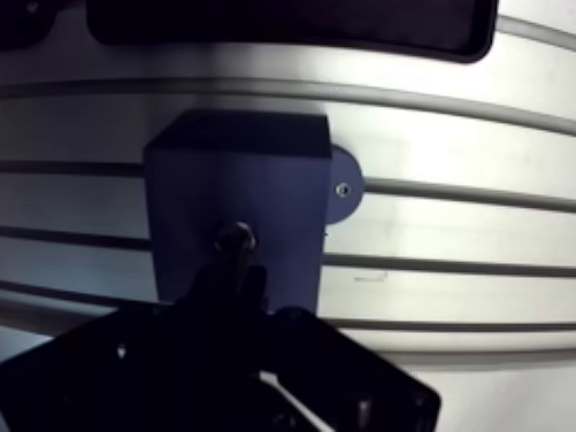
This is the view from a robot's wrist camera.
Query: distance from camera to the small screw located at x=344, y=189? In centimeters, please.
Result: 23.3 cm
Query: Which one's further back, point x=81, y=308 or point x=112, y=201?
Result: Point x=81, y=308
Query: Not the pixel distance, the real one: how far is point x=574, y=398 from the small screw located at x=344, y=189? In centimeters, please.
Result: 28.7 cm
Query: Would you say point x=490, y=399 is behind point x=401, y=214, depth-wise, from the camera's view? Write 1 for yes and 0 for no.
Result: 1
